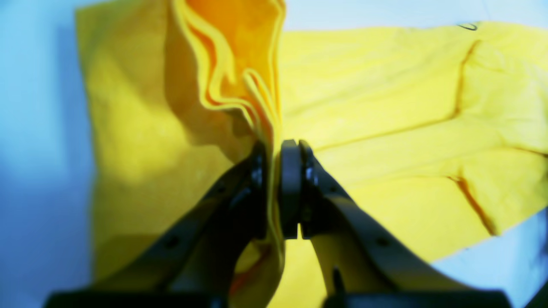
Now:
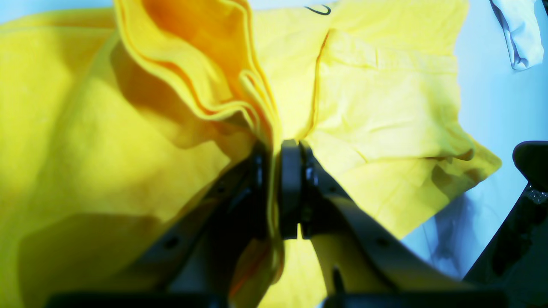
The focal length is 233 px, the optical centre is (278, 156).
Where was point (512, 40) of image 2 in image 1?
out of view
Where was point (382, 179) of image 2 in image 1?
[511, 165]
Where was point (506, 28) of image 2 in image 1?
out of view
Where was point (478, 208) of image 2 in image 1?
out of view
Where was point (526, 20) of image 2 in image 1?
out of view
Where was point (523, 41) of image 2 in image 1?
out of view
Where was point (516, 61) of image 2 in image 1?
out of view
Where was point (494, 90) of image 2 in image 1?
out of view
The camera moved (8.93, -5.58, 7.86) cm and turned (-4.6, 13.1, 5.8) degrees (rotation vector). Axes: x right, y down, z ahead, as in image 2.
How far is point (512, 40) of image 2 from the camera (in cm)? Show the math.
Match in image 1: out of view, so can't triangulate
Depth: about 45.8 cm
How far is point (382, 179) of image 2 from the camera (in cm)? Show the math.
Match in image 1: (511, 165)
Lens distortion: small
Without the rotation = (511, 165) rotated by (4.6, -13.1, -5.8) degrees = (423, 129)
Parallax in y = 129 - 179 = -50 px
Pixels from centre = 129 - 156 = -27 px
Depth = (focal length * move down - pixels from centre * move ahead) / parallax = (233 * (-5.58) - (-27) * 7.86) / (-50) = (-1300.14 - (-212.22)) / (-50) = -1087.92 / (-50) = 21.8 cm
